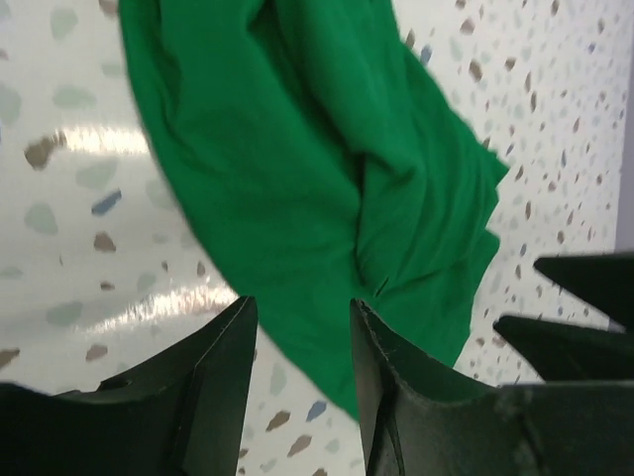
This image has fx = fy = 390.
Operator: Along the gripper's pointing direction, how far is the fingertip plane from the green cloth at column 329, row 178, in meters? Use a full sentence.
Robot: Only counting the approach direction, the green cloth at column 329, row 178 is forward of the fingertip plane by 0.090m.
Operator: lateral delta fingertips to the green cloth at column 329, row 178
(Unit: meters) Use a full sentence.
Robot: The off-center distance of the green cloth at column 329, row 178 from the gripper centerline is 0.012m to the right.
